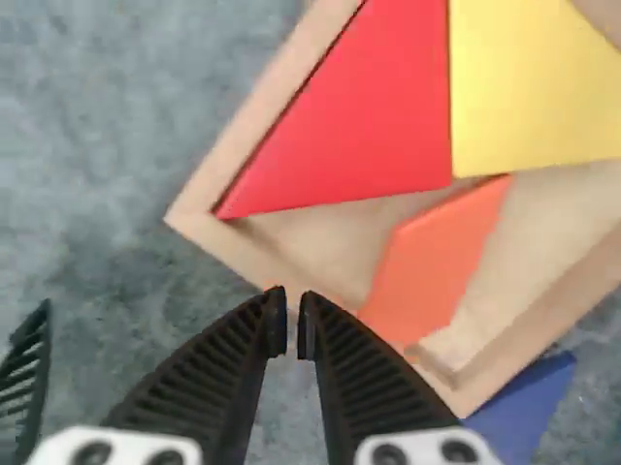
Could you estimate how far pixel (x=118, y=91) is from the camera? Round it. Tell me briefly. I'd estimate 5 inches.
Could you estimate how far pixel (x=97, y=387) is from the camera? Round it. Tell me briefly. I'd estimate 6 inches.
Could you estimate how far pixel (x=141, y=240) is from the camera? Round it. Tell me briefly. I'd estimate 6 inches.
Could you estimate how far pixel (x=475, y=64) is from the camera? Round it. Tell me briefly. I'd estimate 4 inches.
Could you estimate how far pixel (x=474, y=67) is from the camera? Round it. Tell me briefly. I'd estimate 4 inches.
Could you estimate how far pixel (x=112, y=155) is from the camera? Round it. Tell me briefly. I'd estimate 5 inches.
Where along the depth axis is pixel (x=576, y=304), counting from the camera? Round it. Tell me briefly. Around 5 inches.
